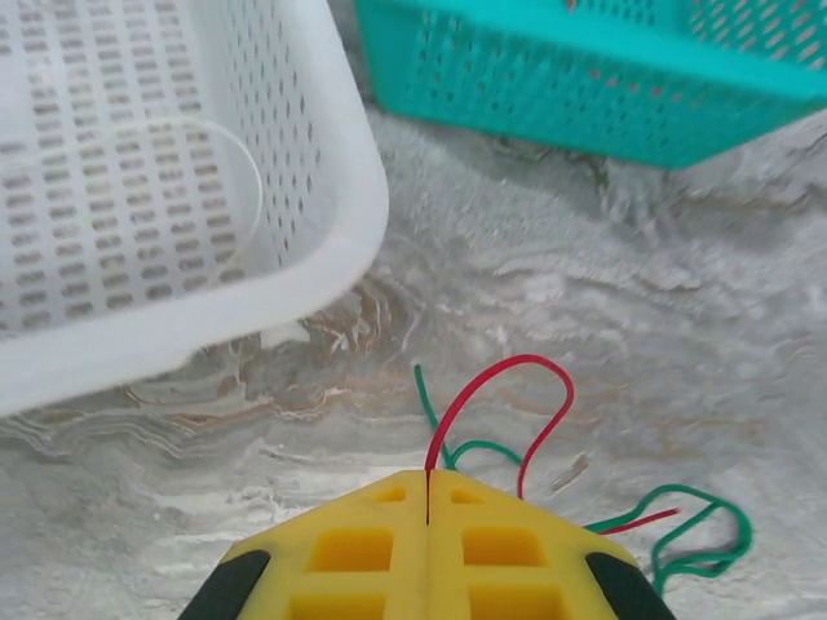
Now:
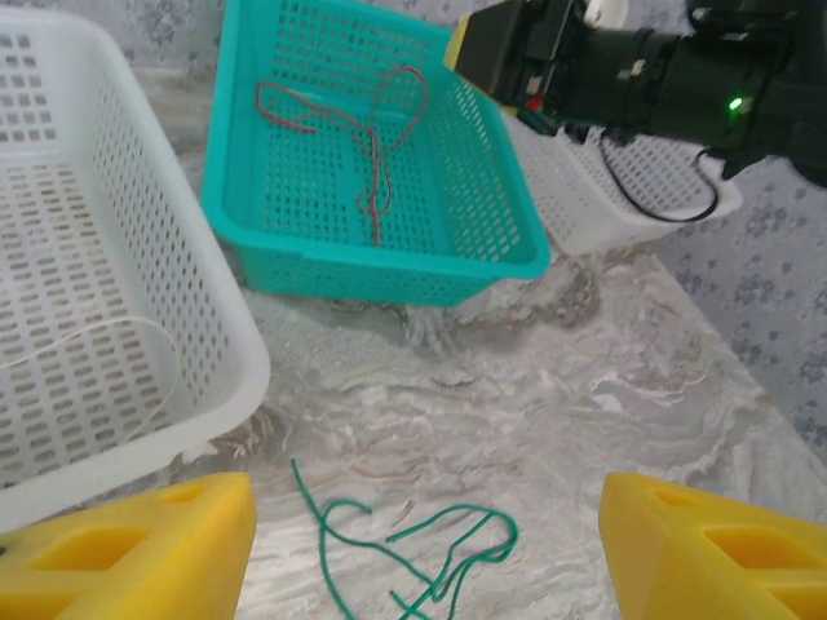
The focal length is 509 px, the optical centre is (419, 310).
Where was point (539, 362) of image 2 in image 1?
[809, 273]
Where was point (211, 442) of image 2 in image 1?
[301, 323]
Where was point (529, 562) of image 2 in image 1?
[760, 585]
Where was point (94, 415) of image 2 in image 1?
[148, 262]
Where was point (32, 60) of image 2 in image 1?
out of view
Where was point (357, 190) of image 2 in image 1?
out of view
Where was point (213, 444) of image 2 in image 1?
[305, 327]
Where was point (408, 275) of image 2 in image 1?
[637, 94]
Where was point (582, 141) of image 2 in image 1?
out of view
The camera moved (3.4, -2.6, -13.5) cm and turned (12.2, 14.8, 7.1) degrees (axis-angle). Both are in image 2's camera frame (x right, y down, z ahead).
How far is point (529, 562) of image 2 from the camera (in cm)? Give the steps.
In image 1: (760, 585)
Lens distortion: small
Corrected for the turn = (760, 585) rotated by (-12.2, -14.8, -7.1) degrees = (660, 652)
Parallax in x = 660 − 529 = 131 px
Pixels from centre = 660 − 419 = 241 px
Depth = (focal length × move right − pixels from centre × move ahead) / parallax = (509 × 3.4 − 241 × (-13.5)) / 131 = (1730.6 − (-3253.5)) / 131 = 4984.1 / 131 = 38.0 cm
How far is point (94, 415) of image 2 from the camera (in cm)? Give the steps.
In image 1: (148, 262)
Lens distortion: small
Corrected for the turn = (148, 262) rotated by (-12.2, -14.8, -7.1) degrees = (-55, 423)
Parallax in x = -55 − 94 = -149 px
Pixels from centre = -55 − 419 = -474 px
Depth = (focal length × move right − pixels from centre × move ahead) / parallax = (509 × 3.4 − (-474) × (-13.5)) / (-149) = (1730.6 − 6399) / (-149) = -4668.4 / (-149) = 31.3 cm
